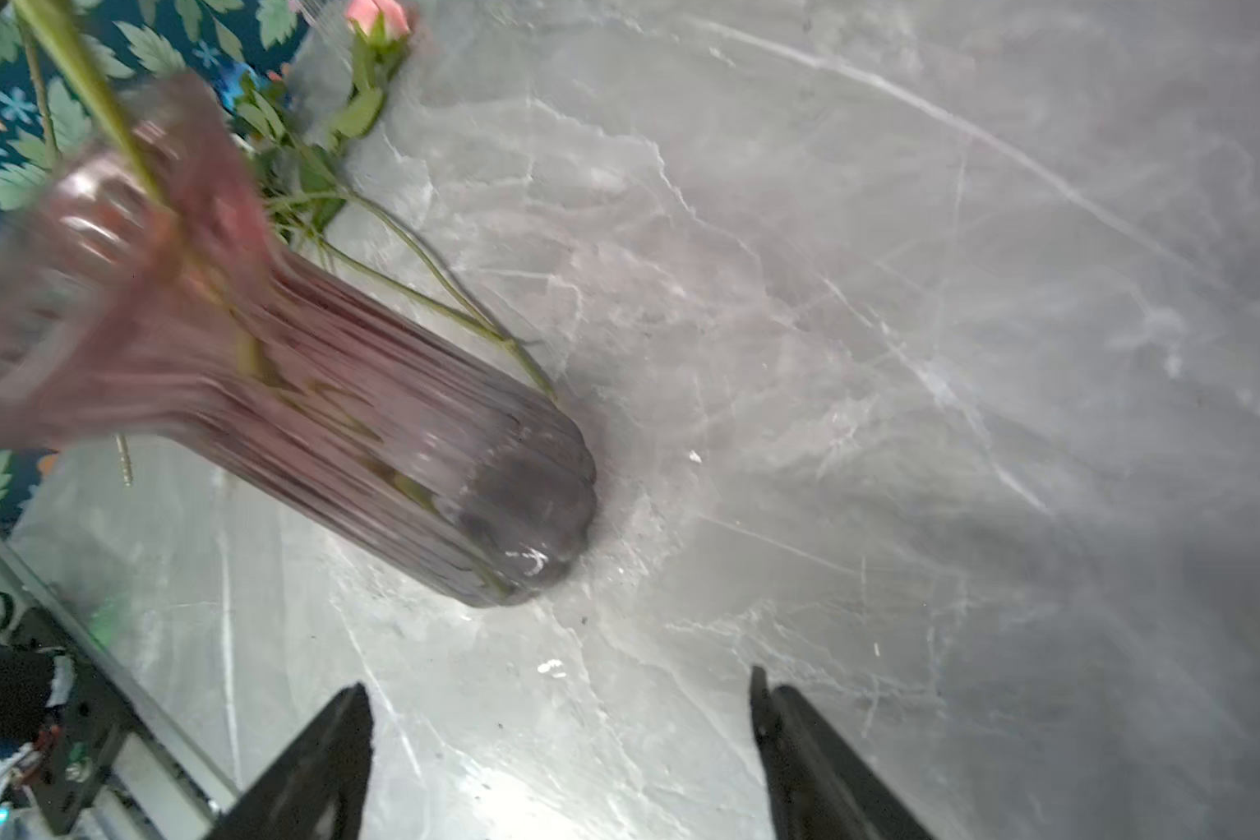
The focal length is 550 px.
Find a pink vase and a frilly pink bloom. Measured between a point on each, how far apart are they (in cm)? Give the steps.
Pink vase: pixel (357, 417), depth ≈ 16.9 cm
Frilly pink bloom: pixel (369, 2), depth ≈ 56.3 cm
Offset across the image ≈ 40.7 cm
Depth offset = 56.3 − 16.9 = 39.4 cm
Straight-line distance = √(offset across the image² + depth offset²) = √(40.7² + 39.4²) = 56.6 cm
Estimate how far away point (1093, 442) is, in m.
0.196
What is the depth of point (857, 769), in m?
0.073
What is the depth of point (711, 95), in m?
0.347
